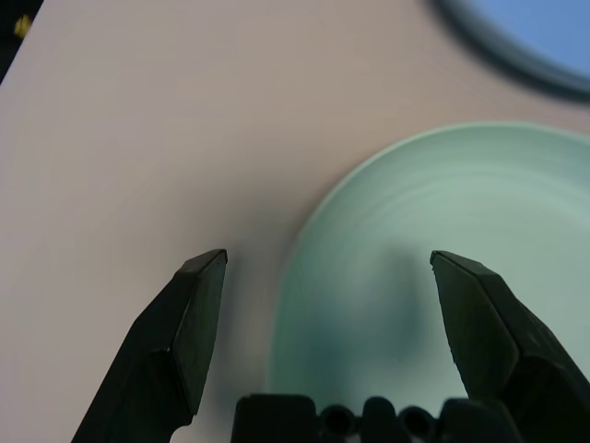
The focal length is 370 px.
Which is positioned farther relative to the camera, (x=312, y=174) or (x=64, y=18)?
(x=64, y=18)

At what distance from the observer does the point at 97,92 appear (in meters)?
0.188

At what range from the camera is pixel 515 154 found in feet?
0.584

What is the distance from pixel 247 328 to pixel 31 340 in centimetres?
9.1

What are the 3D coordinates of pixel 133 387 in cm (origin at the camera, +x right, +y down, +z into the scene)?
(-3.0, 3.0, 6.6)

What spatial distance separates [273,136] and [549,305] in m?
0.147

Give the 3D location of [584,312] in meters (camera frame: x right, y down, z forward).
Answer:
(0.125, 0.039, 0.156)

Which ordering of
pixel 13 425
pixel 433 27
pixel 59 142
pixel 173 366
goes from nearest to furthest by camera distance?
pixel 173 366 → pixel 13 425 → pixel 59 142 → pixel 433 27

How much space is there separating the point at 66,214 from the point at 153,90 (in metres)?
0.076

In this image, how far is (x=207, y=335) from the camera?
0.326 ft

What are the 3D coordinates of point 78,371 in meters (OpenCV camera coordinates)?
(-0.089, 0.061, 0.147)

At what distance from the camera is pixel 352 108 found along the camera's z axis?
185 mm

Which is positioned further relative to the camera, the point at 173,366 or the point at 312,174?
the point at 312,174

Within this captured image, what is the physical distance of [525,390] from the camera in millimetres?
73

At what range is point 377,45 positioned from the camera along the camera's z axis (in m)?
0.197

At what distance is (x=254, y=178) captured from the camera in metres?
0.173

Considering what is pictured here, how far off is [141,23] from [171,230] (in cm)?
12.5

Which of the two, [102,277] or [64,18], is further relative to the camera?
[64,18]

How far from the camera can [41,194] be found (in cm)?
17.1

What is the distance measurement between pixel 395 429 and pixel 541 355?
0.114 feet

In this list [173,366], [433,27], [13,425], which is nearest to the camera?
[173,366]

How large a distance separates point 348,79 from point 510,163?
91 mm

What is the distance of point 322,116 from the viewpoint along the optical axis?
0.603 ft
